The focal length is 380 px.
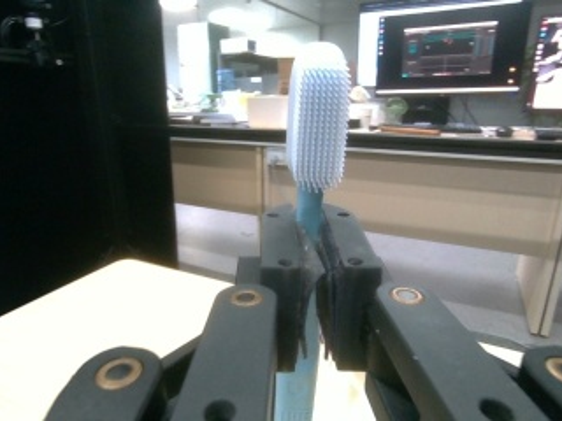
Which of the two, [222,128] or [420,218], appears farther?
[420,218]

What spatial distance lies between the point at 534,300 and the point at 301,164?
5.580 ft

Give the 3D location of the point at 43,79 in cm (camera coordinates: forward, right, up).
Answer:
(123.9, -79.1, 43.5)

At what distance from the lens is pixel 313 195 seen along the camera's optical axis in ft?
0.292

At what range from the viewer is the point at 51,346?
44.0 centimetres

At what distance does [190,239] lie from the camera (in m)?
2.405

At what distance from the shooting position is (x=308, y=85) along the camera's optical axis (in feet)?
0.258

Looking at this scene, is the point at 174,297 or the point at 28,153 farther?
the point at 28,153

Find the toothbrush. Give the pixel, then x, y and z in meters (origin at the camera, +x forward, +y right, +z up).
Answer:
(317, 120), at (0.082, 0.008, 0.019)

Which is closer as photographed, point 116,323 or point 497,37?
point 116,323

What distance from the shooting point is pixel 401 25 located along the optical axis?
5.292ft

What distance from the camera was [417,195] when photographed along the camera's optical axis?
4.766ft

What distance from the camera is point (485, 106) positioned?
1.685m

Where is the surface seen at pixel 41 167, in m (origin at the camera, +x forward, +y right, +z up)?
(1.281, -0.823, 0.148)

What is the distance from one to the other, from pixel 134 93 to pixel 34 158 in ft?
1.316

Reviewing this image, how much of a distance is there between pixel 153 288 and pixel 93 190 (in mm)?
1036

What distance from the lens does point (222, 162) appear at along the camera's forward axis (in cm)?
177.1

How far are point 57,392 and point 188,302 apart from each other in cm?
19.2
